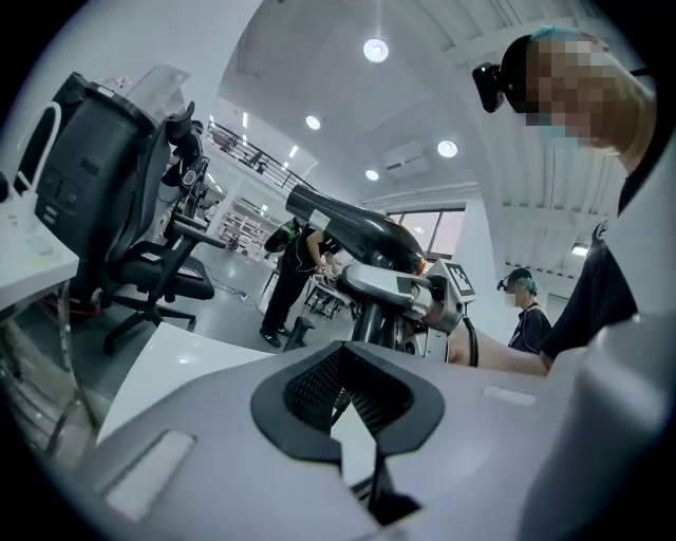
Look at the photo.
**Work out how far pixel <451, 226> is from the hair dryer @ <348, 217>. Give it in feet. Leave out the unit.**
16.9

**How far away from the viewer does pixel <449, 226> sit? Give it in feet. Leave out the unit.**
13.6

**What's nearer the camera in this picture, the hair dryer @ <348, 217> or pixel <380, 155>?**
hair dryer @ <348, 217>

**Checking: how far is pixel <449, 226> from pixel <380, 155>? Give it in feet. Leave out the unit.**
9.9

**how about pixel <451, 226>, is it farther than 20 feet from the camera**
no

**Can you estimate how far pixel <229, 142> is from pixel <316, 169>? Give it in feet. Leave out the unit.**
10.6

